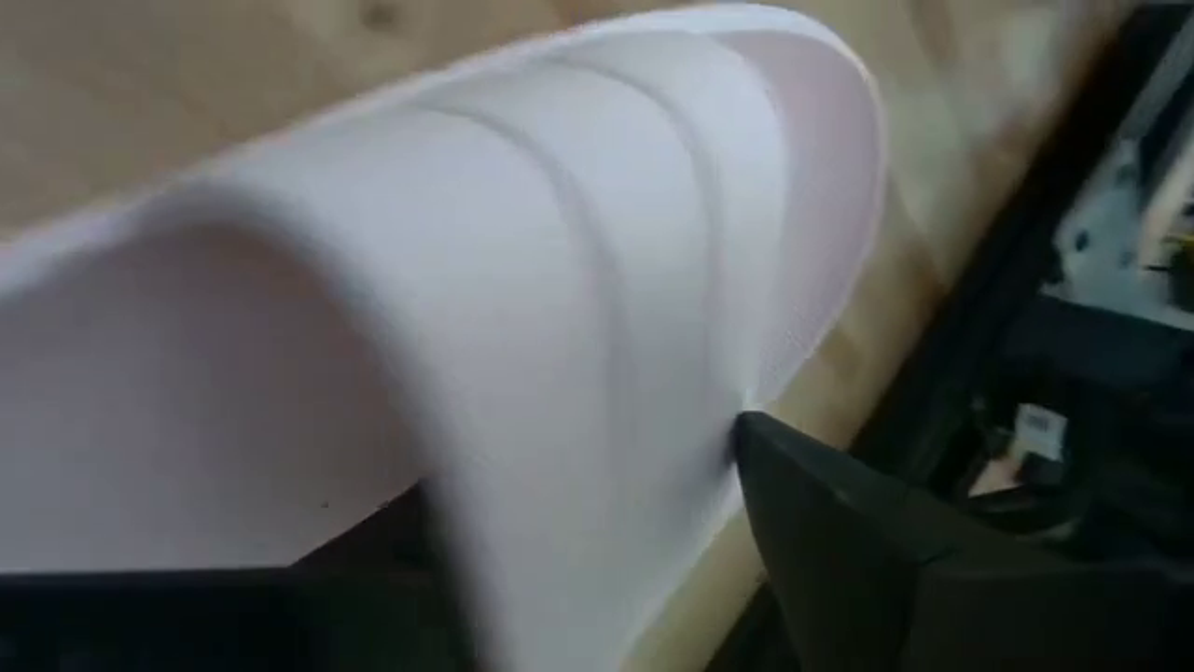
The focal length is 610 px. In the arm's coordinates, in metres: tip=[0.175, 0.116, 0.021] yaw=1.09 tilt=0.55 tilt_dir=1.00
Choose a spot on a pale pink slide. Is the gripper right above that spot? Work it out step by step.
Pale pink slide: at (467, 336)
Going straight down, the gripper lands at: (652, 438)
Error right in the picture ≈ -0.035 m
Error up in the picture ≈ 0.030 m
Picture right, in the arm's axes = (cos(yaw), sin(yaw)) = (cos(1.09), sin(1.09)) = (0.462, 0.887)
Picture up, in the arm's axes = (-sin(yaw), cos(yaw)) = (-0.887, 0.462)
Move = error right * picture right + error up * picture up = -0.035 * (0.462, 0.887) + 0.030 * (-0.887, 0.462) = (-0.043, -0.017) m
Goal = tip + move = (0.175, 0.116) + (-0.043, -0.017) = (0.132, 0.099) m
Length of the move = sqrt((-0.043)^2 + (-0.017)^2) = 0.046 m
Lined up (within 0.02 m)? 0.046 >= 0.02, so no
